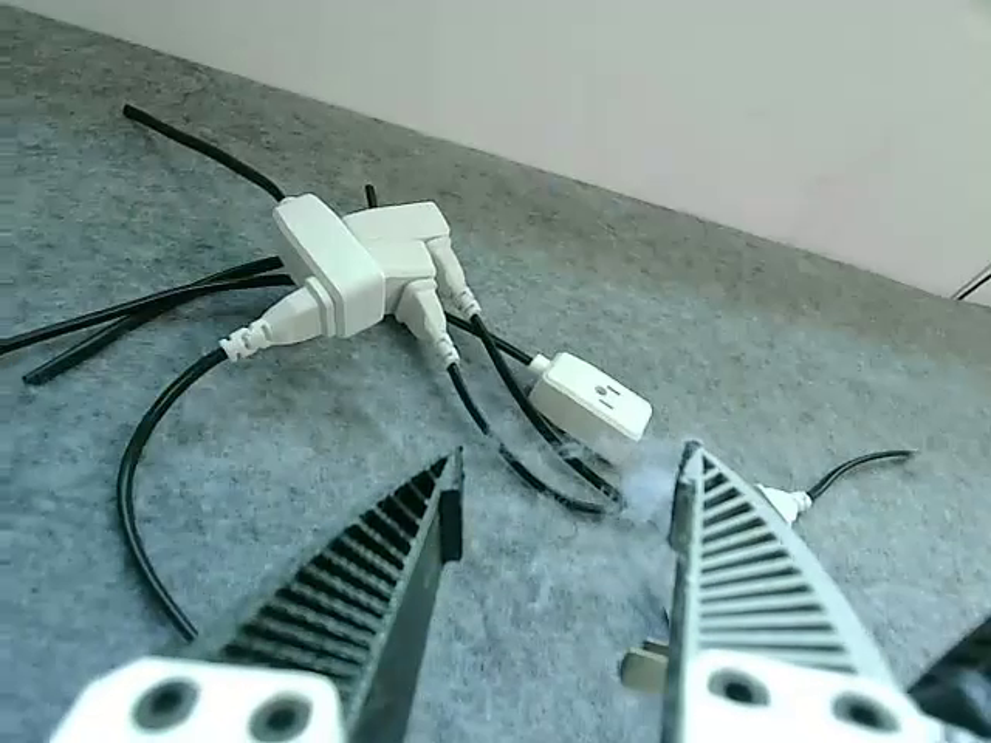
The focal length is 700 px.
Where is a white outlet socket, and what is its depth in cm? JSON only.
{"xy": [592, 400], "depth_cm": 28.7}
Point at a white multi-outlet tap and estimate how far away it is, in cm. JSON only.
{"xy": [333, 263], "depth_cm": 24.9}
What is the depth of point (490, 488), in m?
0.258
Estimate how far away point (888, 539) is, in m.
0.337
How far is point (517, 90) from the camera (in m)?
0.430
